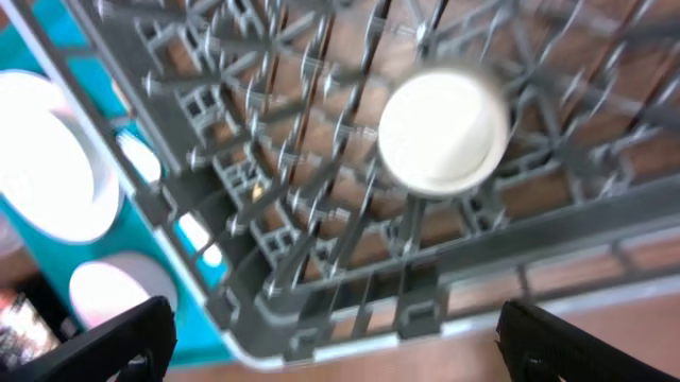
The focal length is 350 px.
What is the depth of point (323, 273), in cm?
32.1
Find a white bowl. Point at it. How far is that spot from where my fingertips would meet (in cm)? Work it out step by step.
Where the fingertips would meet: at (336, 316), depth ≈ 9.5 cm
White bowl: at (117, 281), depth ≈ 36.2 cm
Ahead = object depth - fingertip depth = 36.2 - 9.5 = 26.7 cm
Right of the fingertips ≈ -23.2 cm
Down from the fingertips ≈ 6.3 cm
Straight-line distance = √(ahead² + right² + down²) = √(26.7² + (-23.2)² + 6.3²) = 35.9 cm
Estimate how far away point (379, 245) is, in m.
0.30
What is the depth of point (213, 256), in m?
0.30
